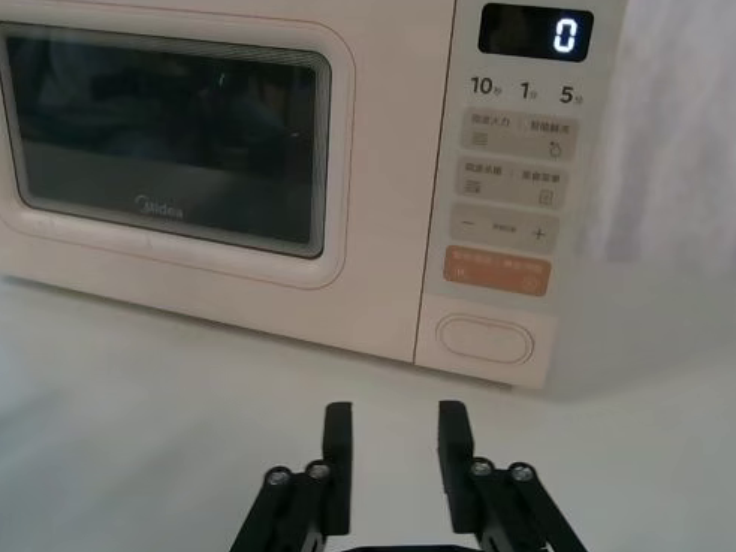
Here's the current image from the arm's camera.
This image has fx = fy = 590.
Q1. What is the real-world size of the button at x=483, y=340 at its longest? No need to be exact. Answer in a sentence.
A1. Along its longest axis, the button at x=483, y=340 measures 56 millimetres.

Q2. Could you estimate how far the button at x=483, y=340 is from the camera? No need to be exact. Answer in a sentence.
A2. The distance between the lens and the button at x=483, y=340 is 349 millimetres.

Q3. I need the actual distance from the orange key at x=495, y=271 to the button at x=483, y=340, not the on-screen one. No need to be exact. Answer in a sentence.
A3. The straight-line distance between the orange key at x=495, y=271 and the button at x=483, y=340 is 46 millimetres.

